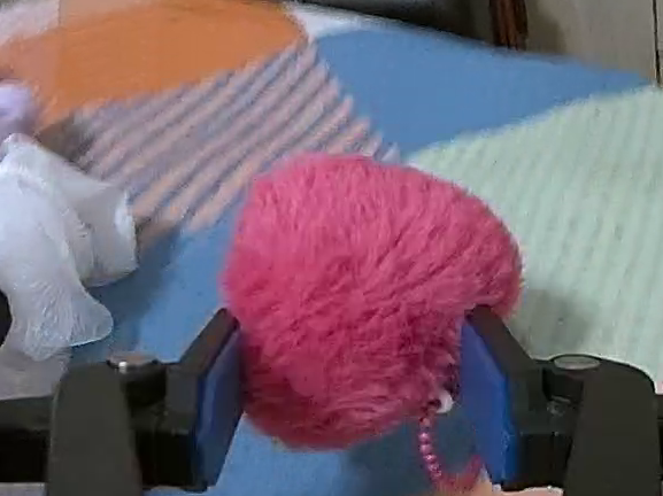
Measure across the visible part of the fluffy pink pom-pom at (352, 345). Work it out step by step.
True size ≈ 5.2 cm
Edge pixels: (323, 447), (404, 168)
Size in the image = √((404 - 323)² + (447 - 168)²) = 291 px
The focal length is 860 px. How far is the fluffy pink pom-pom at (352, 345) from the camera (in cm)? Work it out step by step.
Distance = focal length · true size / size in the image = 860 · 5.2 / 291 = 15.4 cm
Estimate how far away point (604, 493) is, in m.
0.068
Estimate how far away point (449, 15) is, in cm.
74.9
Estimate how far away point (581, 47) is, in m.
0.978
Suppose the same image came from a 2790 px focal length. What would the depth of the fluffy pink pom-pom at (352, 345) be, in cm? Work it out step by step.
Distance = focal length · true size / size in the image = 2790 · 5.2 / 291 = 49.9 cm
